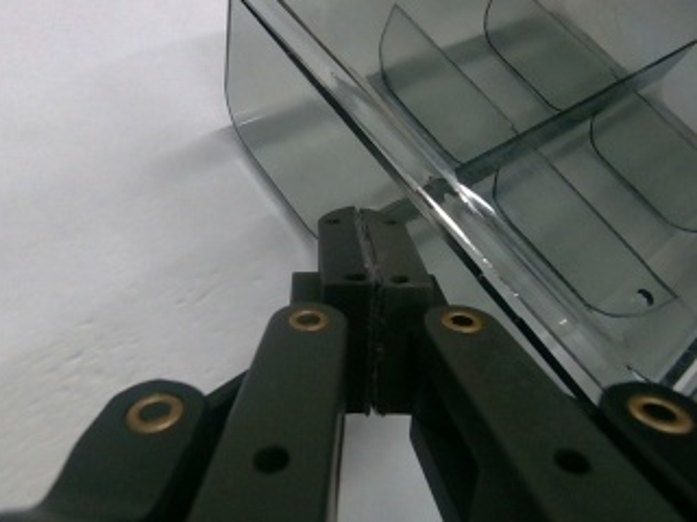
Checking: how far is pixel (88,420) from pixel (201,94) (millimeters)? They're about 101mm apart.
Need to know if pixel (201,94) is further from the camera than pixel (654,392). Yes.
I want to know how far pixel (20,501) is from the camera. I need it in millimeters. Estimated at 90mm.
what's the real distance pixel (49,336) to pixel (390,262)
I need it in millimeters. 79mm or so.
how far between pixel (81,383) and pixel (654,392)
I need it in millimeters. I get 107mm.
